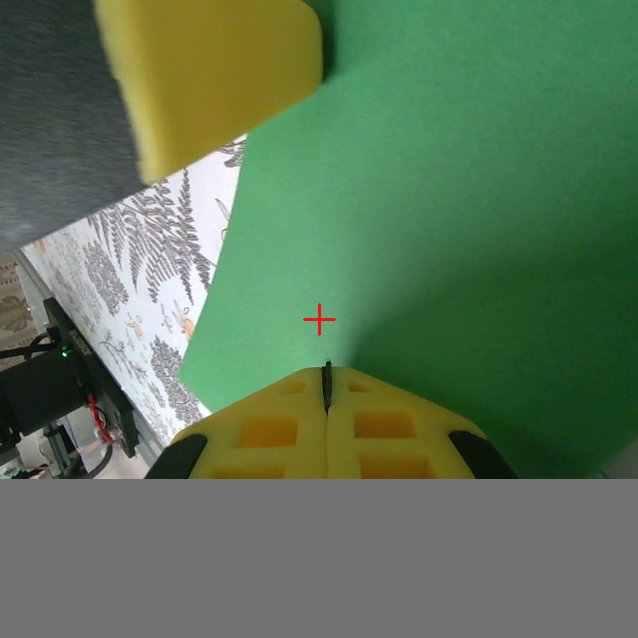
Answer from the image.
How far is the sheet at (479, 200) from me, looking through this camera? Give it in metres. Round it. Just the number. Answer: 0.07
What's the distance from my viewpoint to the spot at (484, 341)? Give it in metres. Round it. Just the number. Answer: 0.07
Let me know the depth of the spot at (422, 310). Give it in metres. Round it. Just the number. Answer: 0.08
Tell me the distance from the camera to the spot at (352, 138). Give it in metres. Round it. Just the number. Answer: 0.08
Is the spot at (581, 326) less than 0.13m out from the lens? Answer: Yes.
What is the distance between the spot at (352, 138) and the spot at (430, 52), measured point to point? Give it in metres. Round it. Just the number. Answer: 0.02
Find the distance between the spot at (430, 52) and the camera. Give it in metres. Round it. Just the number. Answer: 0.06
